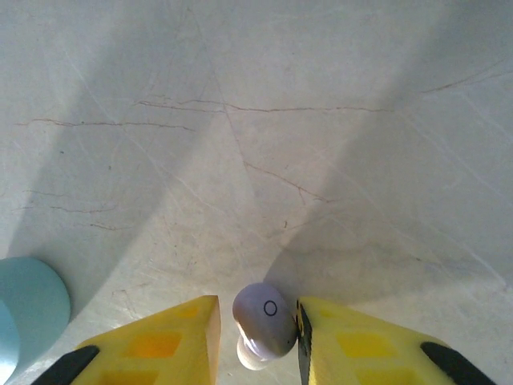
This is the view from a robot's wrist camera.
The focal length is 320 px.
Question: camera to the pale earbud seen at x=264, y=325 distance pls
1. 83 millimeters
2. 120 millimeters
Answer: 1

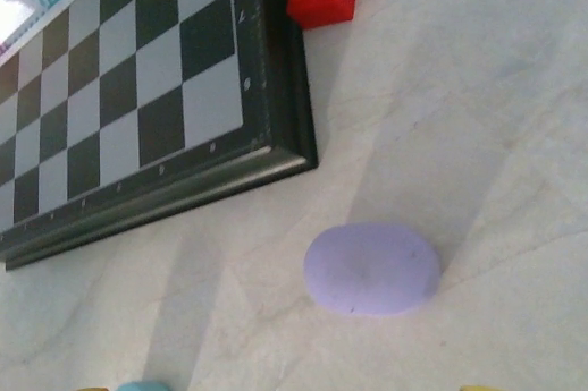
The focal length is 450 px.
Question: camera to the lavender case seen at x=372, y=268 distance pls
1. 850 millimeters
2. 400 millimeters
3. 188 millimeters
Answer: 3

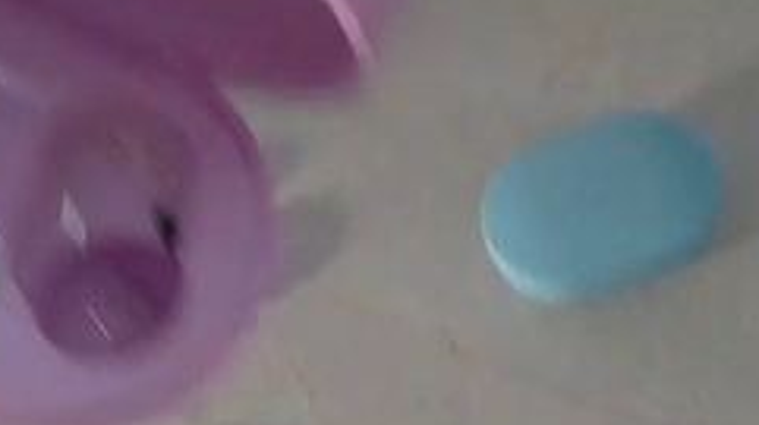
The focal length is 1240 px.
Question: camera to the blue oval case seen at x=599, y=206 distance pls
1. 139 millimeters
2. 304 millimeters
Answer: 2

